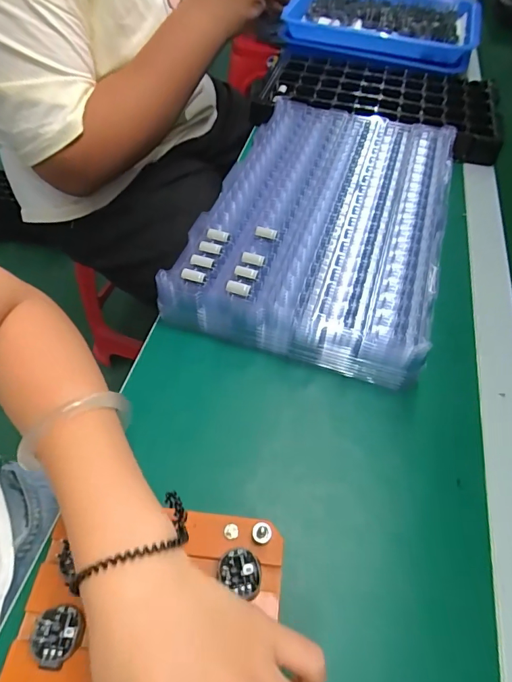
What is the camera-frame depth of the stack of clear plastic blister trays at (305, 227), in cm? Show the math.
Edges: (157, 275), (432, 322)
Real span across the line of sight ≈ 30.7 cm
Span in pixels = √((432 − 157)² + (322 − 275)²) = 279 px
Focal length ≈ 420 px
Depth = focal length × real span ÷ span in pixels = 420 × 30.7 ÷ 279 = 46.2 cm
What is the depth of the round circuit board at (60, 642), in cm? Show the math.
Edges: (58, 605), (58, 670)
Real span across the line of sight ≈ 3.7 cm
Span in pixels = 670 − 605 = 65 px
Depth = focal length × real span ÷ span in pixels = 420 × 3.7 ÷ 65 = 23.9 cm
